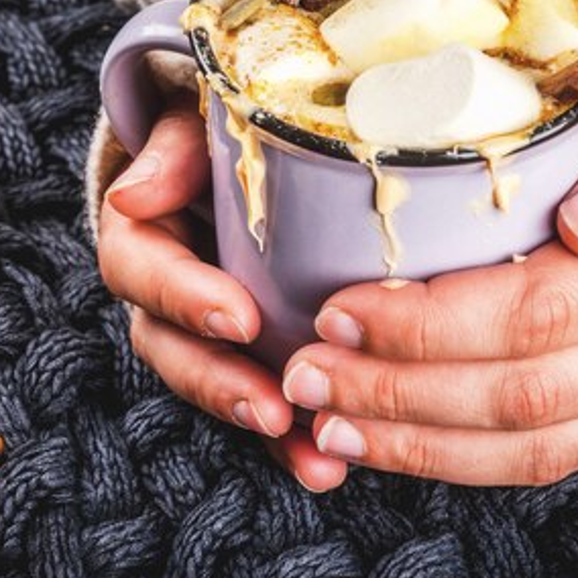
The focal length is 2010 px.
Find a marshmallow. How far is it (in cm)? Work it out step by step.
Pixel: (440, 100)
Edges: (347, 108), (538, 94)
Size in pixels = √((538 - 347)² + (108 - 94)²) = 192 px
True size ≈ 3.5 cm
Depth = focal length × true size / size in pixels = 2010 × 3.5 / 192 = 36.6 cm
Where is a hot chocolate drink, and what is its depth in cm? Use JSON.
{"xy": [403, 43], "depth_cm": 38.6}
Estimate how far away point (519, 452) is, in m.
0.416
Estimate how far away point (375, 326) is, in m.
0.388
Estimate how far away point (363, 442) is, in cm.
41.4
